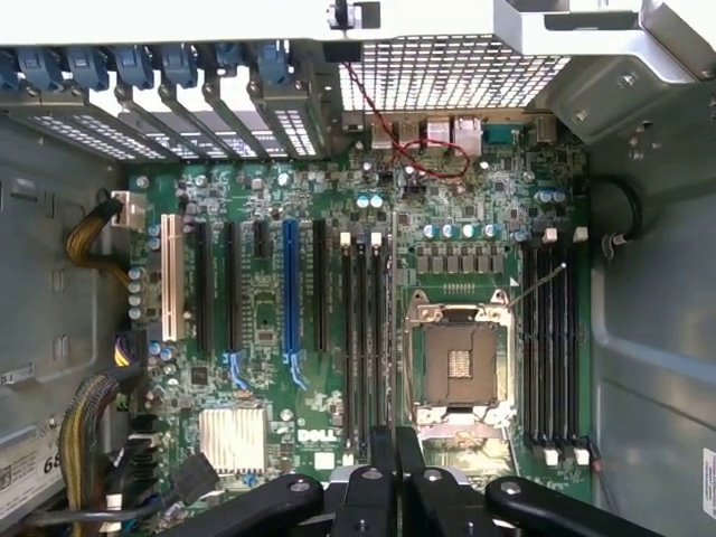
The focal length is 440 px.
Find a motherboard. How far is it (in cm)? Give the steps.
Pixel: (317, 302)
Opposite edges: (147, 334), (587, 310)
Span in the image = √((587 - 147)² + (334 - 310)²) = 441 px
Real span ≈ 30.9 cm
Depth = focal length · real span / span in the image = 440 · 30.9 / 441 = 30.8 cm
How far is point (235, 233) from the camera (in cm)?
30.2
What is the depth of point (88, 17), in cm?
15.7
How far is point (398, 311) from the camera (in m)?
0.308
